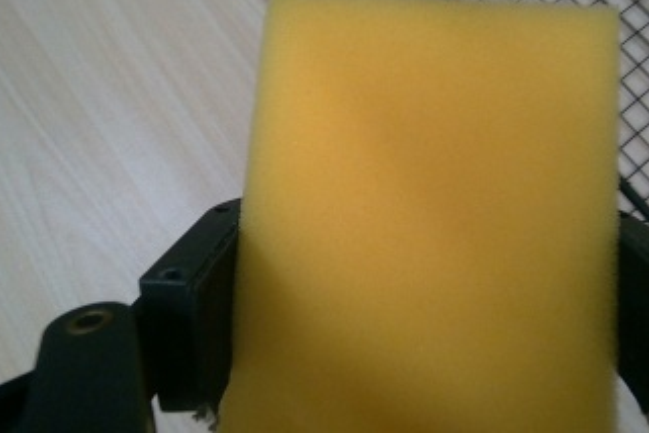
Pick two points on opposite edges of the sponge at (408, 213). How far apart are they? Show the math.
Actual size ≈ 6.5 cm
Opposite edges: (243, 212), (617, 215)
Apparent size = √((617 − 243)² + (215 − 212)²) = 374 px
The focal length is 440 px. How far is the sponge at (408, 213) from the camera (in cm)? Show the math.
Depth = focal length × actual size / apparent size = 440 × 6.5 / 374 = 7.6 cm
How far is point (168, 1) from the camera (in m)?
0.237
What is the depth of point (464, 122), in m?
0.075
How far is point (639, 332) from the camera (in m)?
0.072
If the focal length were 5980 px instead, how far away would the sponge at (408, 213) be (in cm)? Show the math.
Depth = focal length × actual size / apparent size = 5980 × 6.5 / 374 = 103.9 cm
